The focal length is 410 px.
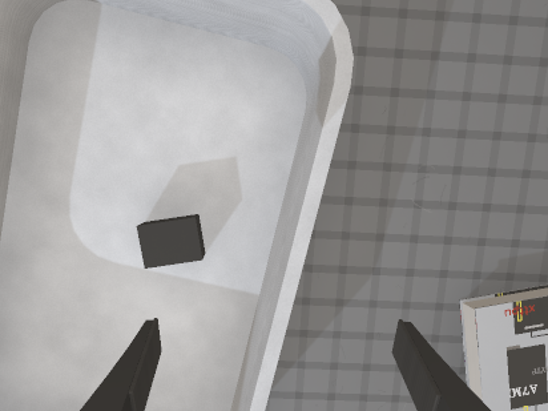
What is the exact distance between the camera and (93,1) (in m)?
0.24

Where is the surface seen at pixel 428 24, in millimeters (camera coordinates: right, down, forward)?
(91, -106, 266)

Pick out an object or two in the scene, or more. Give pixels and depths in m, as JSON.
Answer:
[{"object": "block", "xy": [170, 241], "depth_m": 0.234}, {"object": "bin", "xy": [52, 192], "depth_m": 0.247}]

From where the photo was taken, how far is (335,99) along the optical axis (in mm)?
186

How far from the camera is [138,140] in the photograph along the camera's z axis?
25.1 cm

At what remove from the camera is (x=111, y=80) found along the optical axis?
9.73 inches

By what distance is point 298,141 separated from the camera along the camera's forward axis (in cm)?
25.6

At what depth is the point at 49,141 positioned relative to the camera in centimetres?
24.6

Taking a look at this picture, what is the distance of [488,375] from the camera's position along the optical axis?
0.27 metres

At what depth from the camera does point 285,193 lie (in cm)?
25.8
